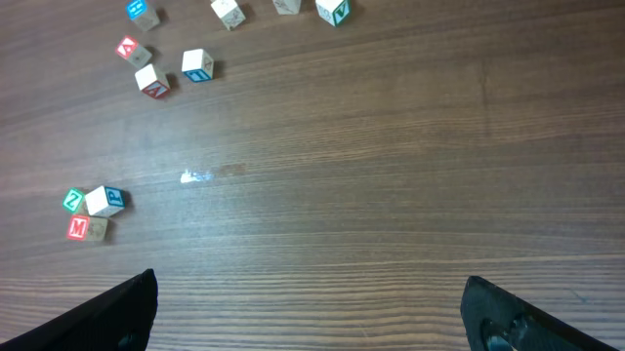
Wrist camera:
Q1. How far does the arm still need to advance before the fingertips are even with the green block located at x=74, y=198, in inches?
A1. 11.5 inches

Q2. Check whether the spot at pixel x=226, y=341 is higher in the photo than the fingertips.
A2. No

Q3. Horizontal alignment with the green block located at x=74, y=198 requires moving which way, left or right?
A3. Left

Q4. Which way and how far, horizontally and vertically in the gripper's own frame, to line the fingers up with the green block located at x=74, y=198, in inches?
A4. 12.4 inches left / 5.1 inches down

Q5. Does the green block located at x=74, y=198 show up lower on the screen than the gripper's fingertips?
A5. No

